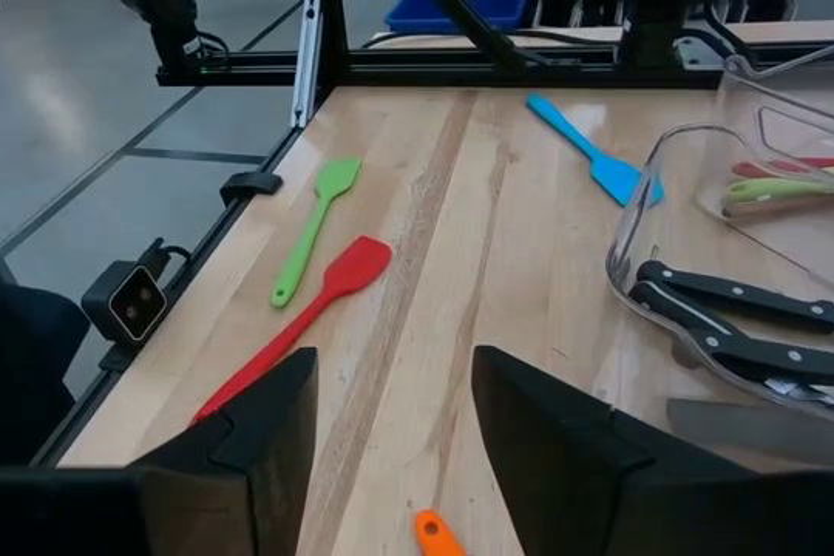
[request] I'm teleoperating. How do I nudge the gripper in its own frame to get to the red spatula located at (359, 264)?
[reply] Right by 0.001 m; down by 0.075 m; forward by 0.287 m.
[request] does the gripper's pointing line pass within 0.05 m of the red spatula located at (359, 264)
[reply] No.
